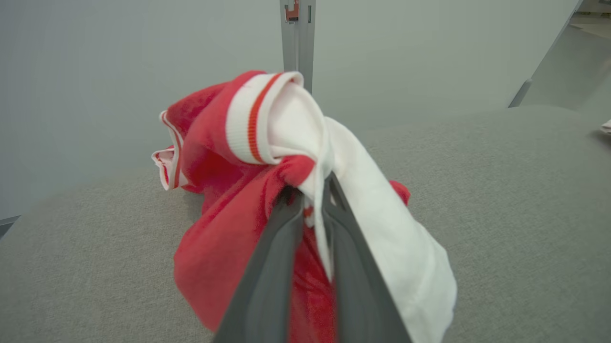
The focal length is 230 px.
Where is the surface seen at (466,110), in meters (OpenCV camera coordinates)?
(0.619, -0.205, 0.884)

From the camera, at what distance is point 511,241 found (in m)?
0.258

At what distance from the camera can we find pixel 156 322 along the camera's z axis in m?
0.201

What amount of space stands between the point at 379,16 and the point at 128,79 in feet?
1.984

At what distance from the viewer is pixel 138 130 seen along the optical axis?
0.584 m

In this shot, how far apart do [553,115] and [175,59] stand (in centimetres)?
83.9

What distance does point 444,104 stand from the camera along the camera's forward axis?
828mm

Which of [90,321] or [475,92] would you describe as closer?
[90,321]

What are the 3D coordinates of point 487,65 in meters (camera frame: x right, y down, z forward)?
(0.613, -0.333, 0.764)

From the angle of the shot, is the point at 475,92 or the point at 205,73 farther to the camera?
the point at 475,92

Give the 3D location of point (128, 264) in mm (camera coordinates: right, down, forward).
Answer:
(-188, 107, 238)

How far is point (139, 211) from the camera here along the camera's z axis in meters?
0.288

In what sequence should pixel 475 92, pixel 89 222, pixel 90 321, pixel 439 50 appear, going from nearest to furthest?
1. pixel 90 321
2. pixel 89 222
3. pixel 439 50
4. pixel 475 92

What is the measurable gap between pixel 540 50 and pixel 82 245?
1.322 metres

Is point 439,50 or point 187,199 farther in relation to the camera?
point 439,50

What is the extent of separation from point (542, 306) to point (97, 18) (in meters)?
0.780

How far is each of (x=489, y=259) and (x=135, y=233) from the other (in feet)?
1.302

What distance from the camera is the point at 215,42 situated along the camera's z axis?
1.659 ft

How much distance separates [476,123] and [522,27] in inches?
22.18

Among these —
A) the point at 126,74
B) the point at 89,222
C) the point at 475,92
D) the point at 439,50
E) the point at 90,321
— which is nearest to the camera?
the point at 90,321

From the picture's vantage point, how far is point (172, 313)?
20.6 centimetres

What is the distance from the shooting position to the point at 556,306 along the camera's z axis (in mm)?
209

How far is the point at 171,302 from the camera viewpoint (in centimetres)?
21.2
